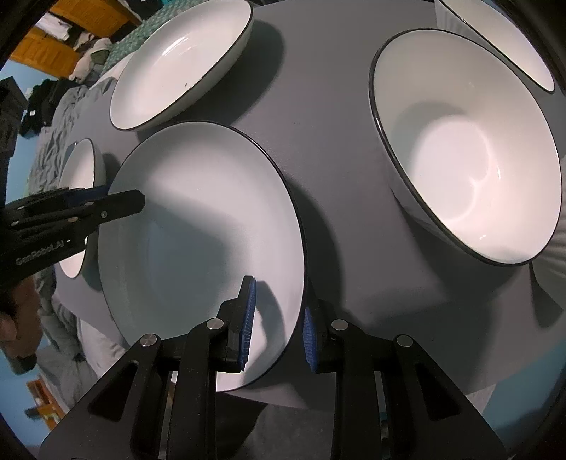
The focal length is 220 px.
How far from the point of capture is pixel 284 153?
0.394 feet

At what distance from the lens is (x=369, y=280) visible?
10.3 cm

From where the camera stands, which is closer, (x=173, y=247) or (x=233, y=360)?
(x=233, y=360)

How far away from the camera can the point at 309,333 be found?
0.260 feet

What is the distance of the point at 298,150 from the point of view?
0.118m

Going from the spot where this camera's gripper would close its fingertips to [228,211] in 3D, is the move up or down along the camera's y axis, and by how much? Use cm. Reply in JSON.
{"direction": "up", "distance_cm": 4.7}

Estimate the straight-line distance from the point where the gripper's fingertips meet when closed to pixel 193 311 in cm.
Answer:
5.9

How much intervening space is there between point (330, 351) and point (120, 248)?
166mm

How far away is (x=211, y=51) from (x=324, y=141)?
13.9 centimetres

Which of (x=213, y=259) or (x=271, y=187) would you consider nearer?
(x=271, y=187)

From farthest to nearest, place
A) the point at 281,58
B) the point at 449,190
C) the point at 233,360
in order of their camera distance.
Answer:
1. the point at 281,58
2. the point at 449,190
3. the point at 233,360

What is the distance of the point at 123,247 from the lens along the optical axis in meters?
0.145

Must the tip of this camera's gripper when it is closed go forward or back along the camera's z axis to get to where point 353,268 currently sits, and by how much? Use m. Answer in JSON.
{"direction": "back", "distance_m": 0.023}

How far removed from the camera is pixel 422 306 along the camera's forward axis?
3.65 inches

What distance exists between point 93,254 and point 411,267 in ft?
0.924

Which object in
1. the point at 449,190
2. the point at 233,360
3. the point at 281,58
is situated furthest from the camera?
the point at 281,58

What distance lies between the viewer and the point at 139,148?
118 millimetres

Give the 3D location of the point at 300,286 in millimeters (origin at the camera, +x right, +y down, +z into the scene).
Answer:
(12, 26, 96)

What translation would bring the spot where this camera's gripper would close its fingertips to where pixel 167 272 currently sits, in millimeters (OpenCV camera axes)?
(-78, -5, 13)

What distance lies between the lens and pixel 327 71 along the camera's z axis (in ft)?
0.371

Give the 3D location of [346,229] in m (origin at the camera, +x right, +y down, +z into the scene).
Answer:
(0.037, 0.000, 0.108)

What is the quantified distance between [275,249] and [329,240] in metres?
0.029

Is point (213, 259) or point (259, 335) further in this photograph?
point (213, 259)

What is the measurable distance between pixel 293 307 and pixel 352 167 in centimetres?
7.8

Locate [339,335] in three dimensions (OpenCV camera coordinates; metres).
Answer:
(0.023, 0.037, 0.067)

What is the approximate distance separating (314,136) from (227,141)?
1.93 inches

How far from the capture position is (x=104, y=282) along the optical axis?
13.1 centimetres
